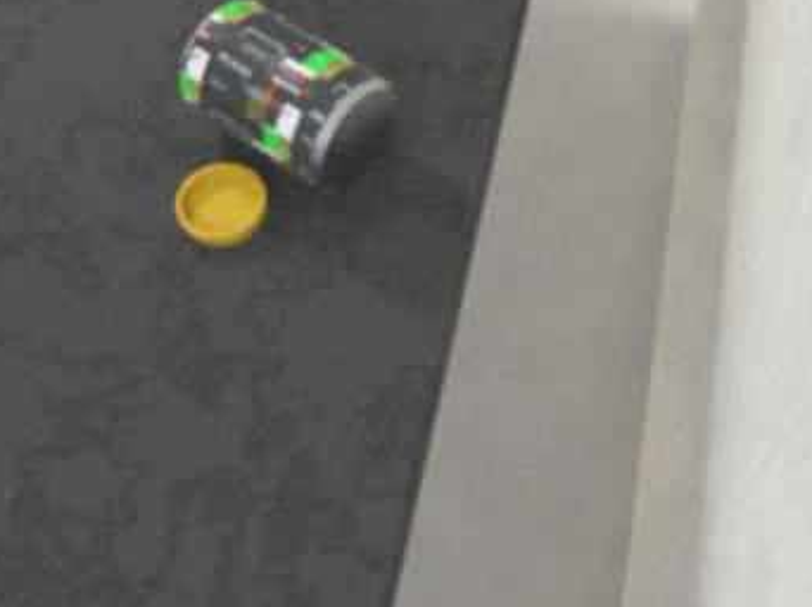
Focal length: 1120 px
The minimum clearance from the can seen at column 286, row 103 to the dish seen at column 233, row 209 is 1.3 centimetres.
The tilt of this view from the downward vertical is 28°.
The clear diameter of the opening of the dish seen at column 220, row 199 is 4.6 centimetres.
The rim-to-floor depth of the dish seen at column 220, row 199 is 0.9 centimetres.
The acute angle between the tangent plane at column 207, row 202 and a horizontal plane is 0°.
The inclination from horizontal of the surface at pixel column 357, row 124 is 90°.
